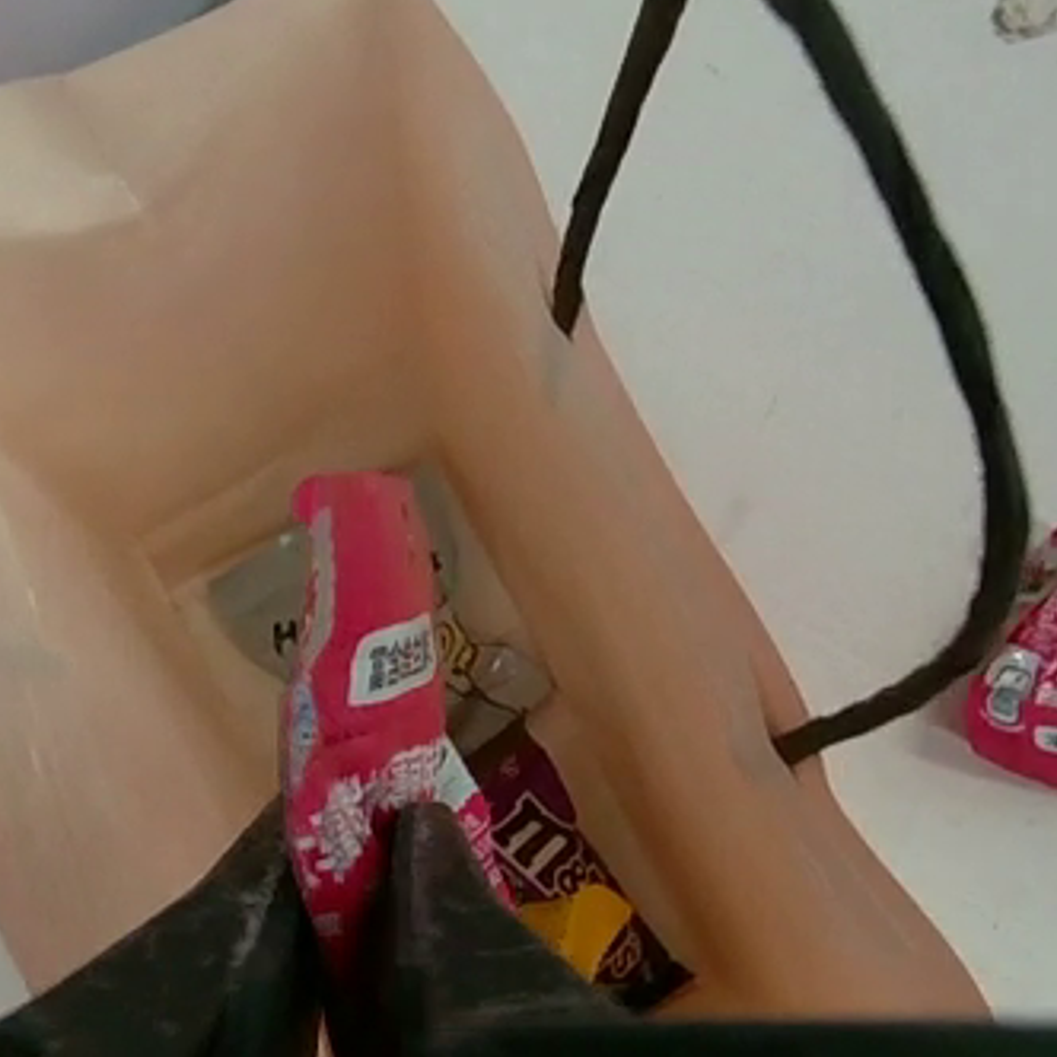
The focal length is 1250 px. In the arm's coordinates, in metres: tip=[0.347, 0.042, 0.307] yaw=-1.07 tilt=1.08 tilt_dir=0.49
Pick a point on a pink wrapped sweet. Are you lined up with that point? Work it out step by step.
Pink wrapped sweet: at (361, 651)
Where the gripper would land if it went straight down: (364, 827)
Gap right in the picture ≈ 0.000 m
Gap up in the picture ≈ 0.017 m
Picture right, in the arm's axes = (cos(yaw), sin(yaw)) = (cos(-1.07), sin(-1.07)) = (0.480, -0.877)
Picture up, in the arm's axes = (-sin(yaw), cos(yaw)) = (0.877, 0.480)
Move = gap right * picture right + gap up * picture up = 0.000 * (0.480, -0.877) + 0.017 * (0.877, 0.480) = (0.015, 0.008) m
Goal = tip + move = (0.347, 0.042) + (0.015, 0.008) = (0.362, 0.050) m
Distance to move = sqrt(0.015^2 + 0.008^2) = 0.017 m
Lined up (within 0.02 m)? 0.017 < 0.02, so yes
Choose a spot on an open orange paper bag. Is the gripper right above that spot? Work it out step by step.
Open orange paper bag: at (52, 390)
Where the gripper would land if it went straight down: (364, 827)
Gap right in the picture ≈ -0.068 m
Gap up in the picture ≈ 0.099 m
Picture right, in the arm's axes = (cos(yaw), sin(yaw)) = (cos(-1.07), sin(-1.07)) = (0.480, -0.877)
Picture up, in the arm's axes = (-sin(yaw), cos(yaw)) = (0.877, 0.480)
Move = gap right * picture right + gap up * picture up = -0.068 * (0.480, -0.877) + 0.099 * (0.877, 0.480) = (0.054, 0.107) m
Goal = tip + move = (0.347, 0.042) + (0.054, 0.107) = (0.401, 0.149) m
Distance to move = sqrt(0.054^2 + 0.107^2) = 0.120 m
Lined up (within 0.02 m)? 0.120 >= 0.02, so no
